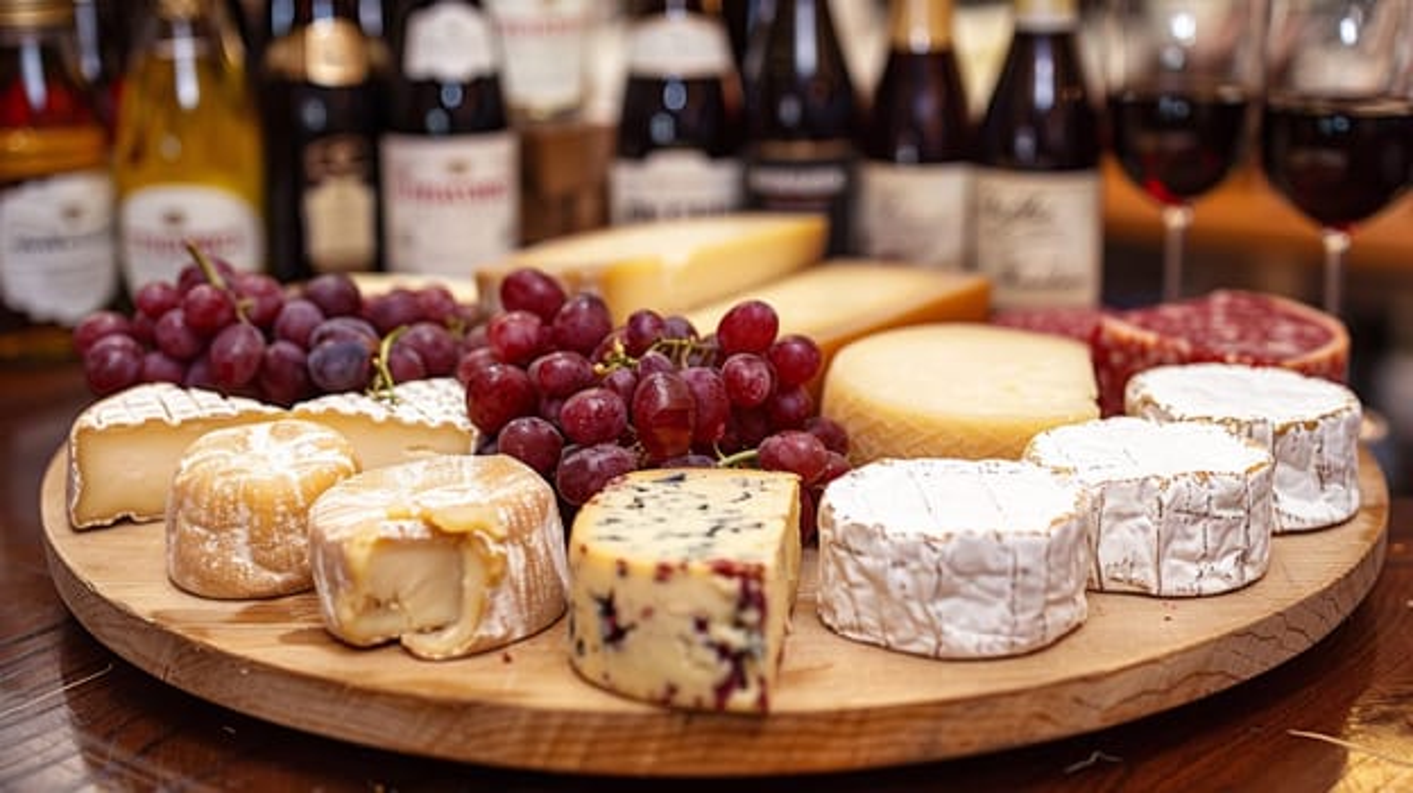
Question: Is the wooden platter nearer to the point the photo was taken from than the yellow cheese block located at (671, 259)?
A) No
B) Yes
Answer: B)

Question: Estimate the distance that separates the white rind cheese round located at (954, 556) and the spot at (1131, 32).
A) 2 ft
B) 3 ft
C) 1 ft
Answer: A)

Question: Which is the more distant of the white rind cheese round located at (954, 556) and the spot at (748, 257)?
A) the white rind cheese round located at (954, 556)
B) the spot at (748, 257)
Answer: B)

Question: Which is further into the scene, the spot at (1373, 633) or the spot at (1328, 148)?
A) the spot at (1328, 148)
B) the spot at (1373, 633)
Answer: A)

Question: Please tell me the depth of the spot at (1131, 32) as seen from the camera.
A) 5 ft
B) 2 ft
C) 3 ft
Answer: A)

